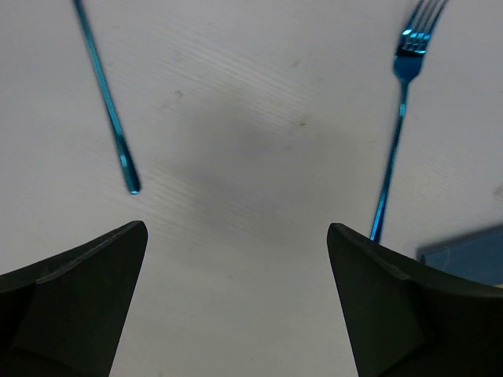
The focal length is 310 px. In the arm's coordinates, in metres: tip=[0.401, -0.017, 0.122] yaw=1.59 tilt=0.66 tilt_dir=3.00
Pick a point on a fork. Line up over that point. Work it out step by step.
Fork: pixel (418, 31)
Spot straight below the gripper: (225, 185)
Error right in the picture ≈ 0.145 m
Error up in the picture ≈ 0.119 m
Picture right, in the arm's axes = (cos(yaw), sin(yaw)) = (cos(1.59), sin(1.59)) = (-0.019, 1.000)
Picture up, in the arm's axes = (-sin(yaw), cos(yaw)) = (-1.000, -0.019)
Move = error right · picture right + error up · picture up = 0.145 · (-0.019, 1.000) + 0.119 · (-1.000, -0.019) = (-0.122, 0.143) m
Target = tip + move = (0.401, -0.017) + (-0.122, 0.143) = (0.279, 0.126) m
Distance to move = √((-0.122)² + 0.143²) = 0.188 m
Already lined up (within 0.02 m)? 0.188 ≥ 0.02, so no
